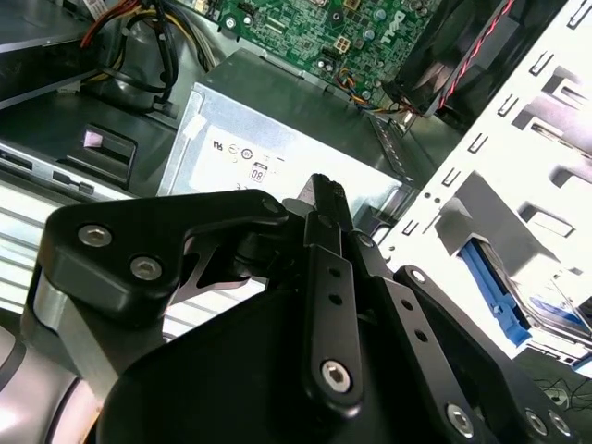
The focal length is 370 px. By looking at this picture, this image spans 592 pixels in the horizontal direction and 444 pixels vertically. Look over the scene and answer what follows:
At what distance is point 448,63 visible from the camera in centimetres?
20.3

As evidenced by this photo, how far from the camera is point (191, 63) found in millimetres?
325

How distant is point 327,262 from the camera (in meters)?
0.096

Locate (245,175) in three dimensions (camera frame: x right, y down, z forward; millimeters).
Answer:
(-30, -27, 220)

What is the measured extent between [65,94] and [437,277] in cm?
44.6

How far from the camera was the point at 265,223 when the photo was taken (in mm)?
107

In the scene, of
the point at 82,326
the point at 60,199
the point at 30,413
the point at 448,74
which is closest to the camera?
the point at 82,326

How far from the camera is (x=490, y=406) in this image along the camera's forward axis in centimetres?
8.3

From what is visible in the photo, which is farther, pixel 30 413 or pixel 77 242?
pixel 30 413

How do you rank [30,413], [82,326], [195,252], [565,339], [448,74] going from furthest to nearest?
1. [30,413]
2. [565,339]
3. [448,74]
4. [195,252]
5. [82,326]

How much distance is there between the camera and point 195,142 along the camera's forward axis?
0.210 m

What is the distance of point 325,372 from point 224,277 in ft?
0.170

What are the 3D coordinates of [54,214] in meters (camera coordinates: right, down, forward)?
(-0.049, -0.001, 0.074)

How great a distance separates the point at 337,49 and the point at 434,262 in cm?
27.5

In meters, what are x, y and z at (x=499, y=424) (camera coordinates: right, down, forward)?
(0.044, 0.045, 0.079)

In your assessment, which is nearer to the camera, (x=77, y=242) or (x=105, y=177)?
(x=77, y=242)

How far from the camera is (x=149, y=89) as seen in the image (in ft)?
1.096

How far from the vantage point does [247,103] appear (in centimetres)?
20.4

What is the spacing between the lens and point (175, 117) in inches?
13.91

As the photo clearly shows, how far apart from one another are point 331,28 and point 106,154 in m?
0.203

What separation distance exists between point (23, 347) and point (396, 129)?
456 millimetres

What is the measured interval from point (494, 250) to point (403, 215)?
5.50 inches

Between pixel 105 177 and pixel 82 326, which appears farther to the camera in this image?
pixel 105 177
